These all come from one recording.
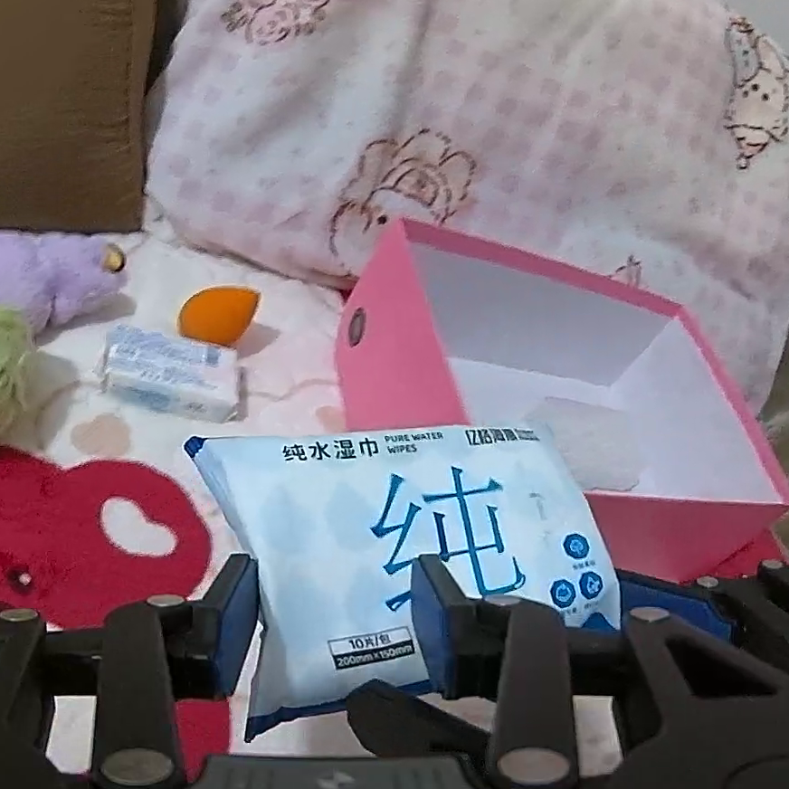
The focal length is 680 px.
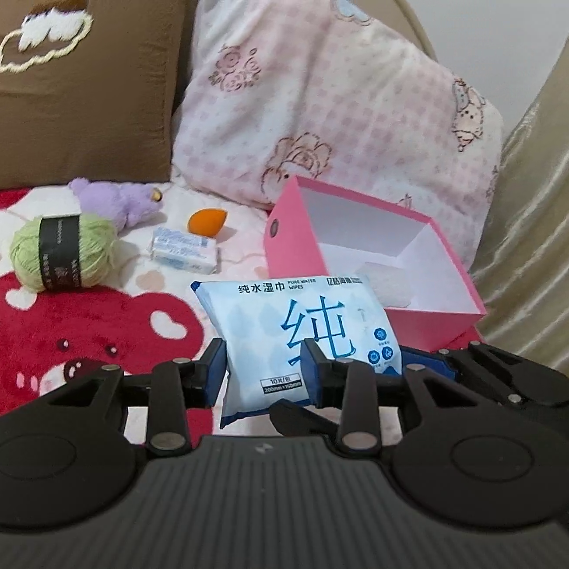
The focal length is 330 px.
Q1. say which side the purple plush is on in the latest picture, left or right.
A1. Left.

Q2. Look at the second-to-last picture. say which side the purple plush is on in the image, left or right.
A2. Left.

